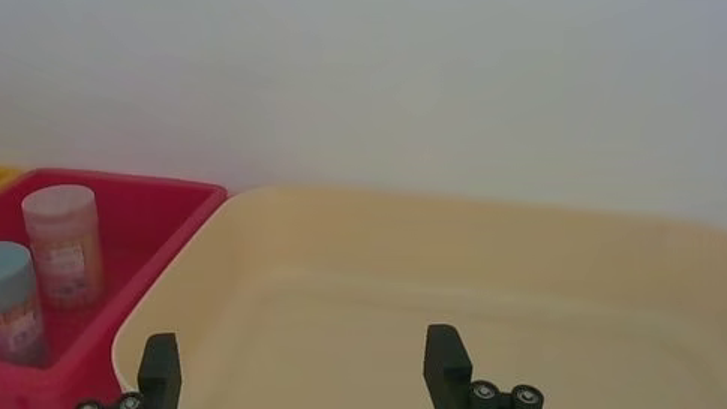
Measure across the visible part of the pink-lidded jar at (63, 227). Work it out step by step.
Real span ≈ 8.9 cm
Edges: (55, 185), (79, 306)
Apparent span = √((79 - 55)² + (306 - 185)²) = 123 px
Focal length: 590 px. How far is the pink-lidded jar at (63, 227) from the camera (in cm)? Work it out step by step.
Depth = focal length · real span / apparent span = 590 · 8.9 / 123 = 42.7 cm
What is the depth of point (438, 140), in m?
0.42
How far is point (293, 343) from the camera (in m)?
0.40
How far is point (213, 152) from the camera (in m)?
0.47
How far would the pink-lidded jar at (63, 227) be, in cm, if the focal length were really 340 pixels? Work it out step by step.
Depth = focal length · real span / apparent span = 340 · 8.9 / 123 = 24.6 cm
